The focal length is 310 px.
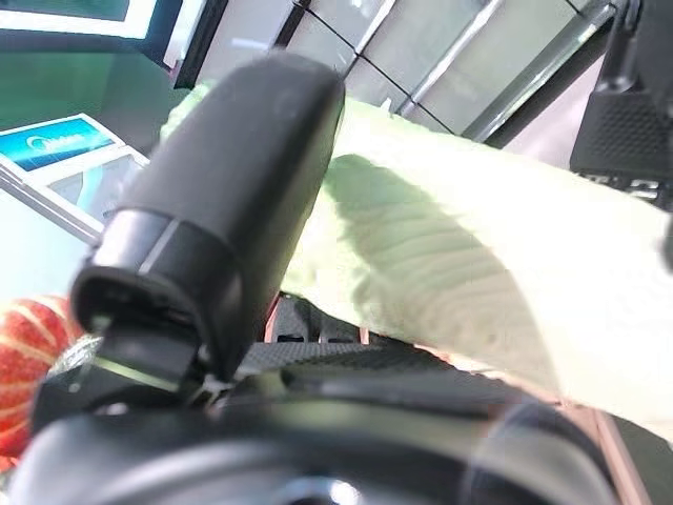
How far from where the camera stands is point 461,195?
4.39 inches

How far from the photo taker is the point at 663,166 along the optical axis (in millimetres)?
146

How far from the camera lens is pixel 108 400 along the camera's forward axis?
5.3 centimetres

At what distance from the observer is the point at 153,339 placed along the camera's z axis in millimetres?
57

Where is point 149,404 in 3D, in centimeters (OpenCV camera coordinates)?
(-2.6, 2.5, 5.3)

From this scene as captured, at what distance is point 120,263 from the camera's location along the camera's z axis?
51 mm

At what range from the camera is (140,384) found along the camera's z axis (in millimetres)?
54

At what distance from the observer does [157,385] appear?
54 millimetres

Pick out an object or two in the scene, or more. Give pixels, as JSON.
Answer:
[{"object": "leaf", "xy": [453, 263]}]

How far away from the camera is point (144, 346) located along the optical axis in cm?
5.6
